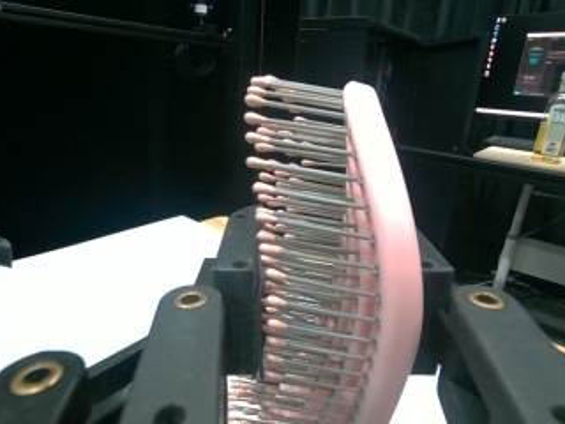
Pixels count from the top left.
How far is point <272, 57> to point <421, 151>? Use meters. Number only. 0.66
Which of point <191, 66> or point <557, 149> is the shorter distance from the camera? point <557, 149>
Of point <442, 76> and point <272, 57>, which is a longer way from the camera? point <442, 76>
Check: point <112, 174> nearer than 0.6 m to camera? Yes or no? no
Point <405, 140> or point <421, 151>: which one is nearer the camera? point <421, 151>
